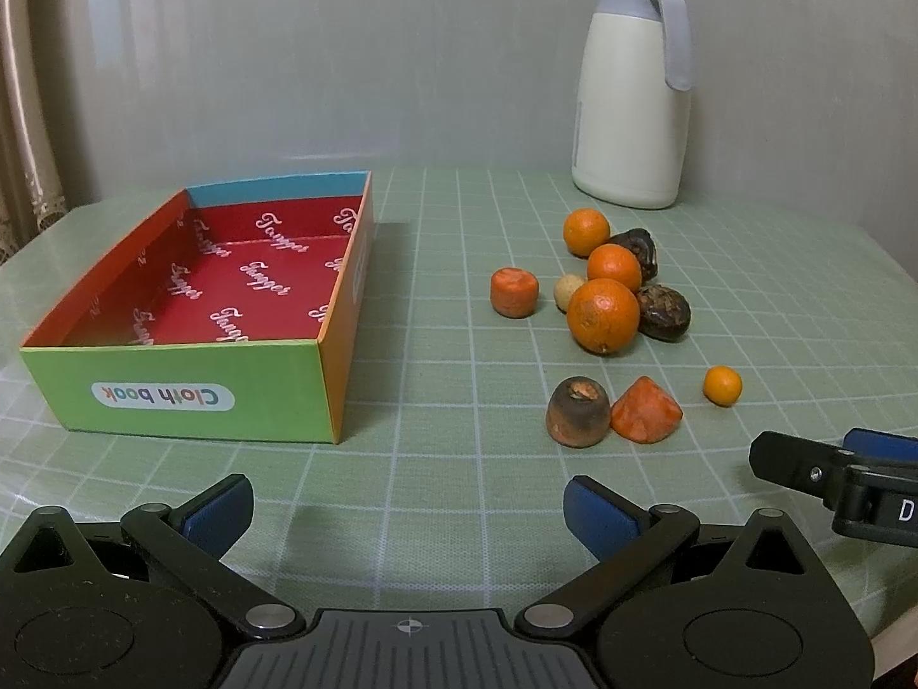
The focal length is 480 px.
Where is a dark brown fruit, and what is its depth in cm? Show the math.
Pixel: (577, 420)
Edges: (578, 376), (578, 447)
Size in the image = 447 - 376 = 71 px
True size ≈ 3.2 cm
Distance from the camera = focal length * true size / size in the image = 480 * 3.2 / 71 = 21.6 cm
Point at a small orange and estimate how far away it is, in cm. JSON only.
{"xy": [602, 314], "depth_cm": 23.8}
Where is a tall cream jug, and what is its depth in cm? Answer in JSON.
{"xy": [638, 53], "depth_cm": 35.0}
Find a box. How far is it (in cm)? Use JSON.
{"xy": [214, 323], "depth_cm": 29.1}
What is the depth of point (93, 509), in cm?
17.3
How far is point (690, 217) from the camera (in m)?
0.443
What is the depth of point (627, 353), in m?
0.262
